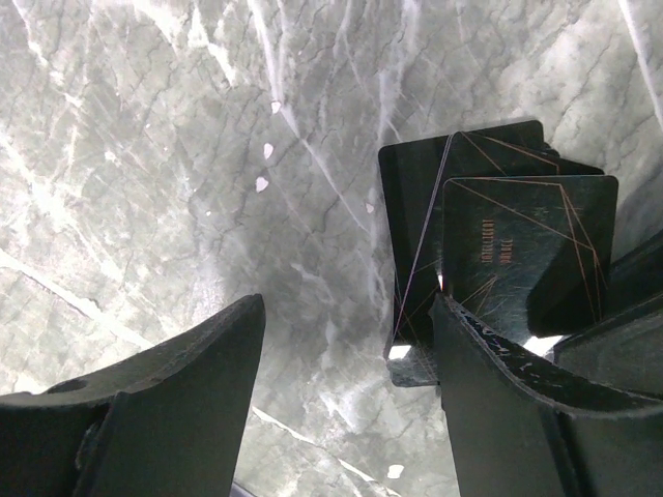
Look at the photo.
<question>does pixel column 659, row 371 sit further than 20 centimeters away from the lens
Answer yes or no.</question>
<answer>no</answer>
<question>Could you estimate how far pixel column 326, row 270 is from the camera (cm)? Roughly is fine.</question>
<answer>15 centimeters</answer>
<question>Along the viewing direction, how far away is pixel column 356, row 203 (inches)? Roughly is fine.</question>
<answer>6 inches</answer>
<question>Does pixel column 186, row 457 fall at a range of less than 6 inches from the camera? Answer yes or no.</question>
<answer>yes</answer>
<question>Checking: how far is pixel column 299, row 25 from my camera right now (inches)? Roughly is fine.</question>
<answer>5 inches</answer>
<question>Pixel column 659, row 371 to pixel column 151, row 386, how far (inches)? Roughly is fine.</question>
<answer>5 inches</answer>
